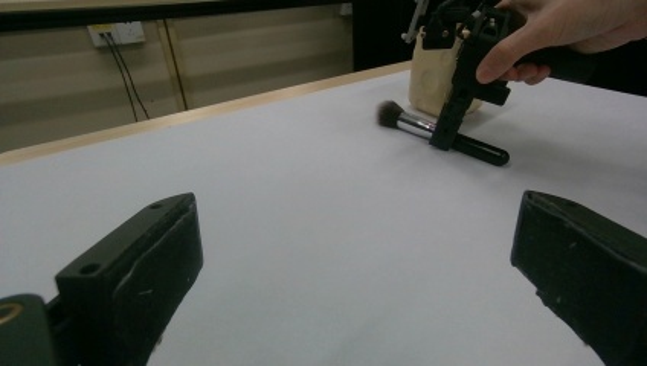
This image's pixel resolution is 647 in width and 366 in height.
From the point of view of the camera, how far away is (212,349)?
182 mm

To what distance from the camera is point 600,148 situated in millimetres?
369

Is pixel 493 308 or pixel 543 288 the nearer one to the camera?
pixel 543 288

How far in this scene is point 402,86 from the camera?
1.801 feet

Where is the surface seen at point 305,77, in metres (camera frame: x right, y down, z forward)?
(-0.097, -0.574, 1.783)

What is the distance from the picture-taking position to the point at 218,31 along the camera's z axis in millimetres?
1432

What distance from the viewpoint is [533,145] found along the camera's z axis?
0.375 metres

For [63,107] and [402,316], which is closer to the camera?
[402,316]

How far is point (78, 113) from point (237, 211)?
1.314 meters

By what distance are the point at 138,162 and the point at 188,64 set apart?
1240 mm

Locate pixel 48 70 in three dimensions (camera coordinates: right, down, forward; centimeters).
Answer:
(-95.3, -38.9, 113.5)

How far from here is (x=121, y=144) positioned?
0.386m

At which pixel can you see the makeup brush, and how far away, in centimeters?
[479, 150], 34.3 centimeters

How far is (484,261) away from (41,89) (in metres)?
1.479

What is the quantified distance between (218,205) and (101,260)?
23.4cm

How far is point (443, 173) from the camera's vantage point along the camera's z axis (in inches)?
12.93

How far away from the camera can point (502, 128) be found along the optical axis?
1.353 ft

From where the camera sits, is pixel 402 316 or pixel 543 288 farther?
pixel 402 316
